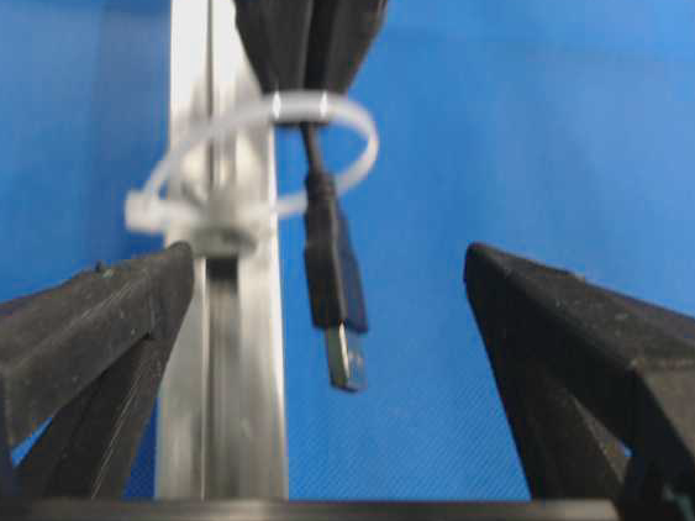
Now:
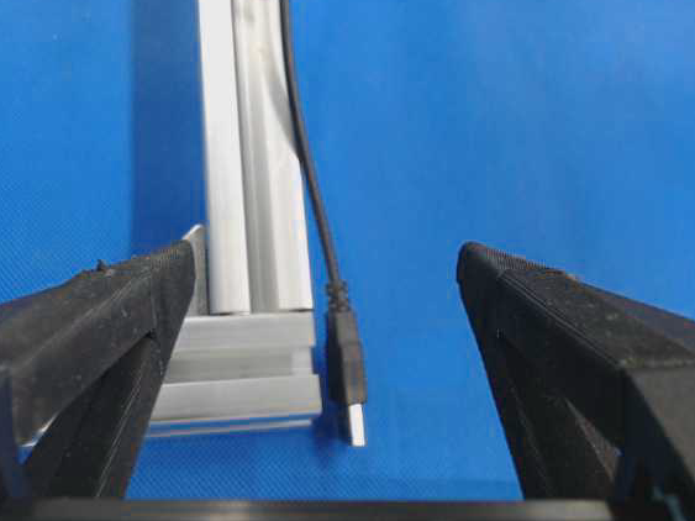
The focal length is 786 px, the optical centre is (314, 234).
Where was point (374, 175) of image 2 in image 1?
out of view
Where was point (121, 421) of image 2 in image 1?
on the gripper
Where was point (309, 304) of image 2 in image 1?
out of view
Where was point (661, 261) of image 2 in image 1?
out of view
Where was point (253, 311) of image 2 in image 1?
out of view
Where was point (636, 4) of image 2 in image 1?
out of view
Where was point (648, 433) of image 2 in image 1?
on the gripper
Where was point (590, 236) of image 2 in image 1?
out of view
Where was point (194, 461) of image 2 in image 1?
out of view
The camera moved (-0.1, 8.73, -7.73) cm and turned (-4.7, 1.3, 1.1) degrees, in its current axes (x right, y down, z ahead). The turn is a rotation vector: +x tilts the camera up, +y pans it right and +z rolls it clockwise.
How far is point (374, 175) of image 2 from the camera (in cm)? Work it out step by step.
Match in image 1: out of view, so can't triangulate
Depth by eye ~ 28.2 cm
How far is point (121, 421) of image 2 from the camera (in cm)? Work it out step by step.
Match in image 1: it moves with the camera, so can't triangulate
Depth by eye ~ 12.5 cm
